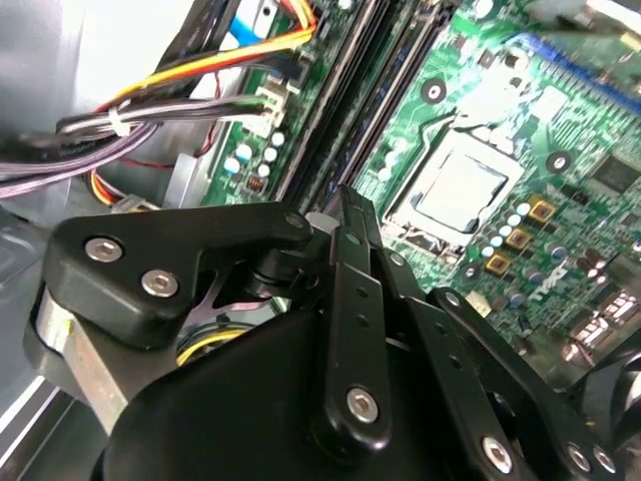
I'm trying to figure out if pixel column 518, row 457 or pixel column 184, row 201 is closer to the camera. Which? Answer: pixel column 518, row 457
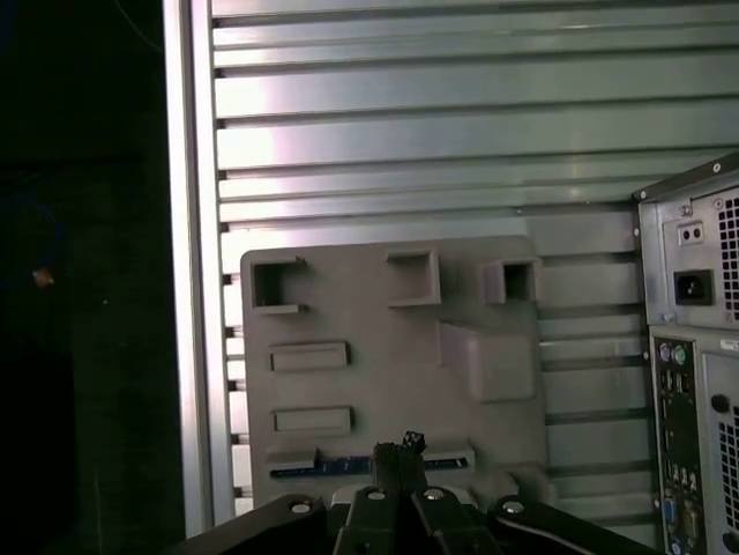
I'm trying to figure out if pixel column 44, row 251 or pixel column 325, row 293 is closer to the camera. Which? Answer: pixel column 325, row 293
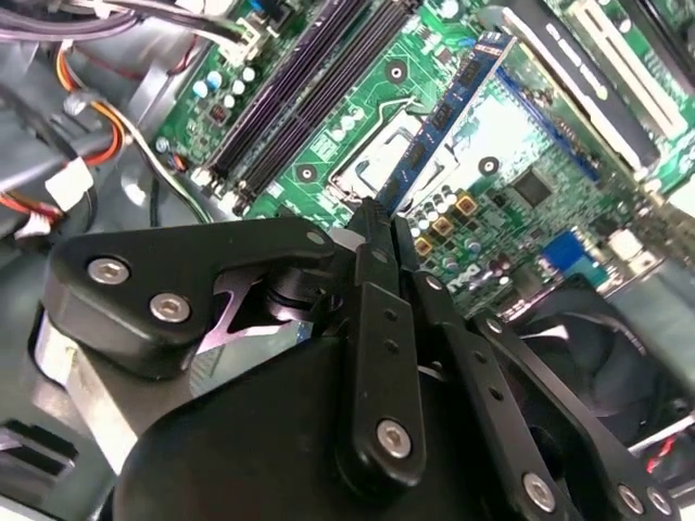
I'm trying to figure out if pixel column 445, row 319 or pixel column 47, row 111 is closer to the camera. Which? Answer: pixel column 445, row 319
